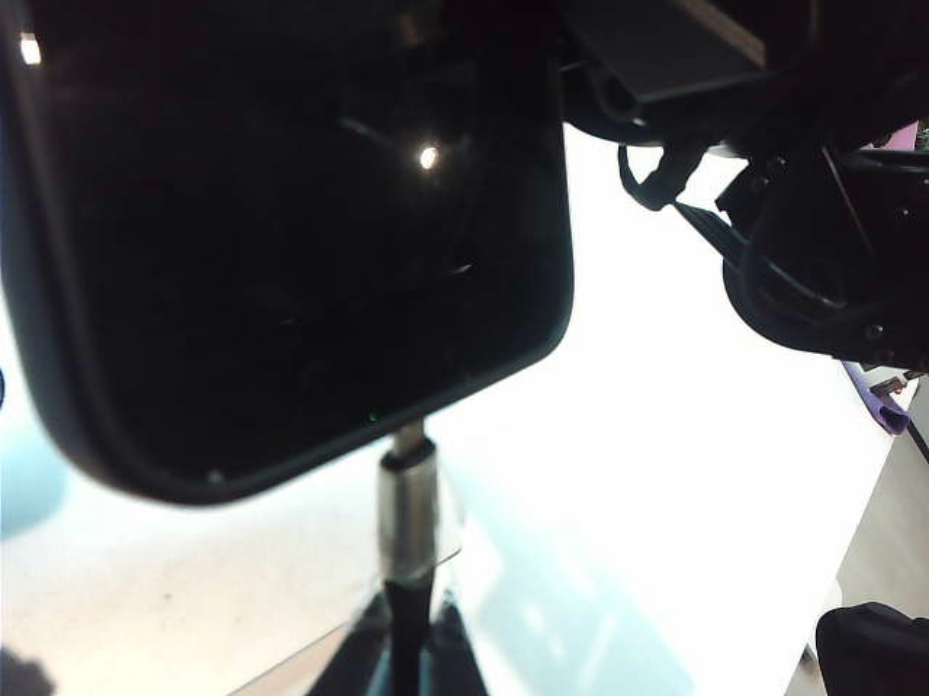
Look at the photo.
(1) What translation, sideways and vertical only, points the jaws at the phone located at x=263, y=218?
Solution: 1.2 centimetres left, 5.9 centimetres up
